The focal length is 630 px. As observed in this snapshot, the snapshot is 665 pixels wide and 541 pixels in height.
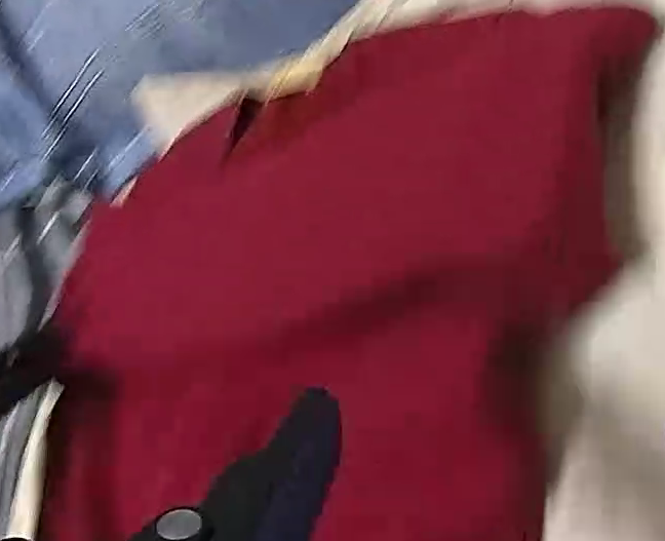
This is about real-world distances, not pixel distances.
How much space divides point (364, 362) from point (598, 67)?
0.407 feet

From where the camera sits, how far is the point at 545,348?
6.56 inches

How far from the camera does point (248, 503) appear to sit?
8.6 centimetres

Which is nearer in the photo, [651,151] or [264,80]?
[651,151]

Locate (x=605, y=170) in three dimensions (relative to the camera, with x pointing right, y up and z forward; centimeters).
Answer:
(8.5, 3.1, 18.2)

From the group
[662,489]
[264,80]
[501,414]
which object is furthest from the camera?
[264,80]

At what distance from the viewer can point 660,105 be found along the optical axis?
17.9cm

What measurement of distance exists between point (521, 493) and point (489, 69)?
0.140 metres

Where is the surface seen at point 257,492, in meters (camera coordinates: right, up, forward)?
(-0.012, -0.032, 0.089)

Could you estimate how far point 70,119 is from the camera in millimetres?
607

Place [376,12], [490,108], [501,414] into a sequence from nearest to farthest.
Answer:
1. [501,414]
2. [490,108]
3. [376,12]

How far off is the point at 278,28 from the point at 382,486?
1.106ft

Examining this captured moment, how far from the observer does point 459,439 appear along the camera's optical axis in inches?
6.34

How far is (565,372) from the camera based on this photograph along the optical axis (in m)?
0.158

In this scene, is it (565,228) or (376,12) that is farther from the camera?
(376,12)

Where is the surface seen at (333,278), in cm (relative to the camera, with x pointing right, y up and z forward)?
(0.0, -0.3, 20.5)

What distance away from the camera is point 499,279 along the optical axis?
167mm

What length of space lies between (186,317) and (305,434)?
0.575 feet

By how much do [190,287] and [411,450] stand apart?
0.138m

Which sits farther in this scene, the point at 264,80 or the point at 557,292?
the point at 264,80

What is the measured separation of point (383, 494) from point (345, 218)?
0.302 feet

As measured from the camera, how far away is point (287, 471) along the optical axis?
0.094 meters

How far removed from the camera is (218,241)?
272 mm
